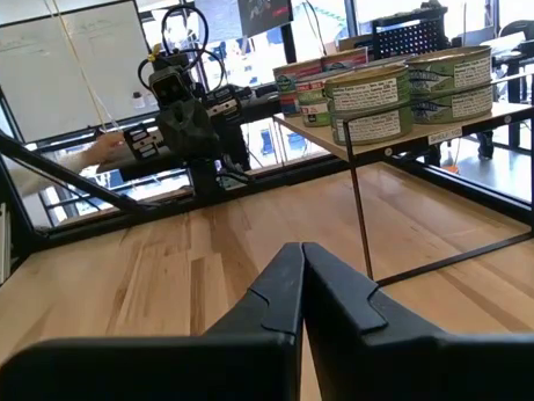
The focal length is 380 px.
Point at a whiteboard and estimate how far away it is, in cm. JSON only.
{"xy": [27, 49], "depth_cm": 289.1}
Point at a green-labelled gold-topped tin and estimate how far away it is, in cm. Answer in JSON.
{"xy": [374, 87], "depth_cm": 35.3}
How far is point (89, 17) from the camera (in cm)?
291.1
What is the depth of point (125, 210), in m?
0.739
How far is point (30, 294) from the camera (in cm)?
55.3
